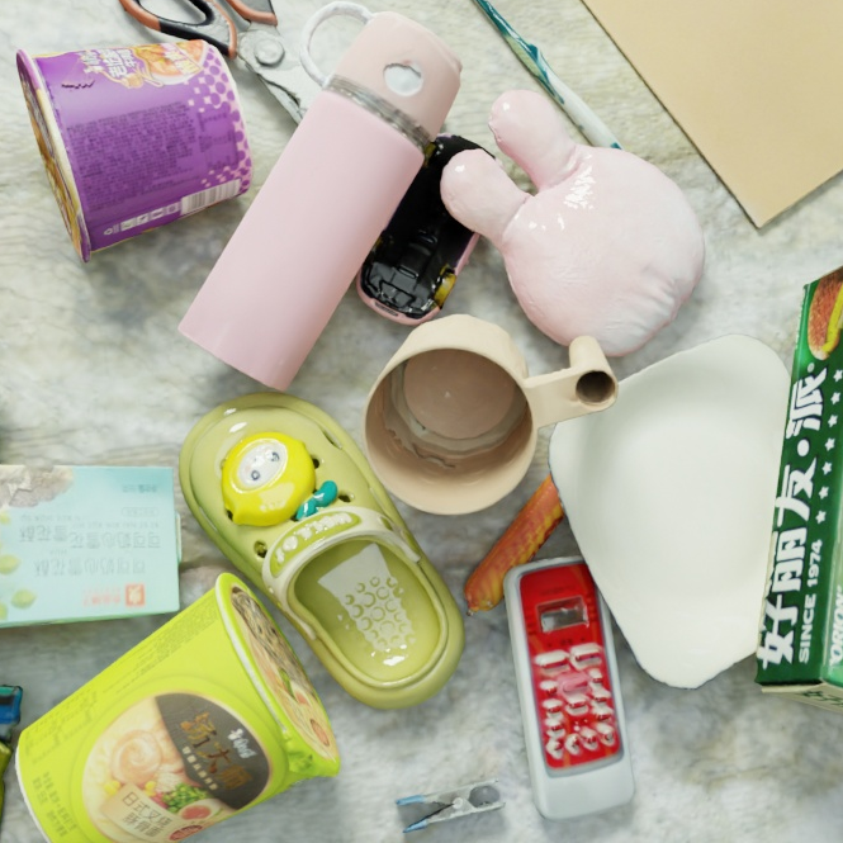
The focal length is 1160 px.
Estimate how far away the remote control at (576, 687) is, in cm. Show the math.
Edge pixels: (551, 558), (588, 815)
Real size across the line of sight ~ 13.8 cm
Size in pixels = sqrt((588 - 551)**2 + (815 - 558)**2) = 260 px
Distance = focal length * real size / size in pixels = 1160 * 13.8 / 260 = 61.6 cm
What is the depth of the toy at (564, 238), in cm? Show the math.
Edge pixels: (453, 157), (670, 323)
Real size across the line of sight ~ 15.4 cm
Size in pixels = sqrt((670 - 453)**2 + (323 - 157)**2) = 273 px
Distance = focal length * real size / size in pixels = 1160 * 15.4 / 273 = 65.4 cm
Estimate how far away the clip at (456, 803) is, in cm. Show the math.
Edge pixels: (399, 816), (499, 793)
Real size across the line of sight ~ 5.4 cm
Size in pixels = sqrt((499 - 399)**2 + (816 - 793)**2) = 103 px
Distance = focal length * real size / size in pixels = 1160 * 5.4 / 103 = 60.8 cm
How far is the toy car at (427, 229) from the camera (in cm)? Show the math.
Edge pixels: (482, 148), (385, 318)
Real size across the line of sight ~ 11.2 cm
Size in pixels = sqrt((482 - 385)**2 + (318 - 148)**2) = 196 px
Distance = focal length * real size / size in pixels = 1160 * 11.2 / 196 = 66.3 cm
